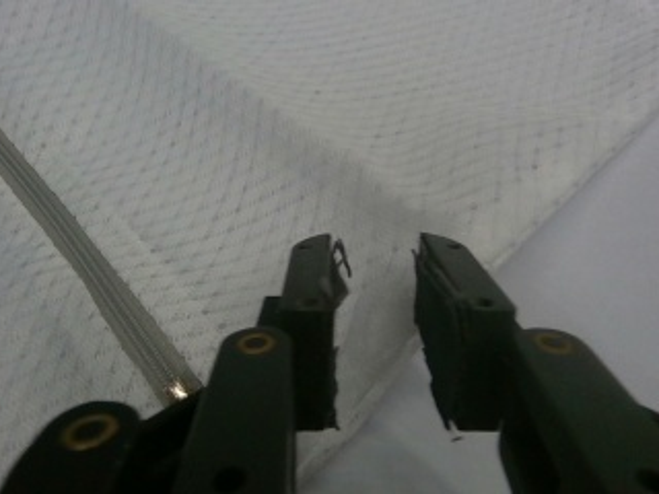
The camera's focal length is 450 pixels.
Q: Which one is closer up, pixel (97, 375) or pixel (33, 75)? Reply in plain English.
A: It looks like pixel (97, 375) is nearer.
Q: Is pixel (627, 313) in front of pixel (5, 402), as seen from the camera? Answer yes or no.
A: No.
Q: Could you estimate how far pixel (307, 21) is from the camera in millimetres? Reply in plain English.
A: I'd estimate 189 millimeters.
Q: How far off is pixel (182, 29) from whoever took this picture in millimetres? Reply in plain English.
A: It's 176 millimeters away.
Q: Guess how far pixel (633, 161) is from the lens. I need it in millimetres. Reply in plain English.
A: 148 millimeters.
Q: What distance separates pixel (182, 29) from pixel (633, 161) in millimetres? Reply in plain English.
A: Best guess: 172 millimeters.
